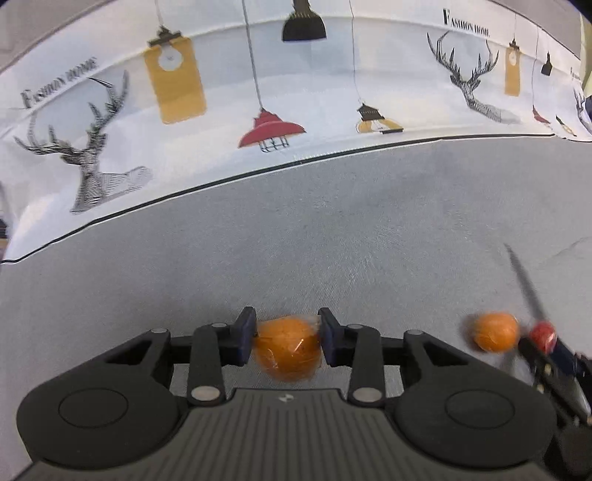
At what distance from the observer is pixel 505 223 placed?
23.4cm

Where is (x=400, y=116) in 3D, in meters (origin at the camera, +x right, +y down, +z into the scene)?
(0.153, -0.179, 0.325)

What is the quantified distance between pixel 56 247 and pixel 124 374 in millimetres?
304

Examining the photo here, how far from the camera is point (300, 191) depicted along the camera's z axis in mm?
265

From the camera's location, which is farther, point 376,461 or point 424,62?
point 424,62

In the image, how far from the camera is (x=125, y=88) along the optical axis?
25.5cm

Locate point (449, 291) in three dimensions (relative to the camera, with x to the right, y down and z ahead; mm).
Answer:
(137, 38, 204)

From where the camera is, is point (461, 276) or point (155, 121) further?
point (155, 121)

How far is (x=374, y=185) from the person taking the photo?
0.866 ft

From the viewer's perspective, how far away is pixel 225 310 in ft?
0.68

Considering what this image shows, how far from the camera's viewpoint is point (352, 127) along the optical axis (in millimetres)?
314

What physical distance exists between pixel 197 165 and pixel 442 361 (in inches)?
11.79

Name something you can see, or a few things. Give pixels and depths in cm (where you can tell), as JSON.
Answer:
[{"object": "red fruit", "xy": [542, 332]}, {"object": "plastic-wrapped orange", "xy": [287, 350], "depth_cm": 12.4}]

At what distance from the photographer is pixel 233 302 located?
0.21 m

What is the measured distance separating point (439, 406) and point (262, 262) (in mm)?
189

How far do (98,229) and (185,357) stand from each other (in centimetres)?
24.7

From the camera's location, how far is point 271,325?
134mm
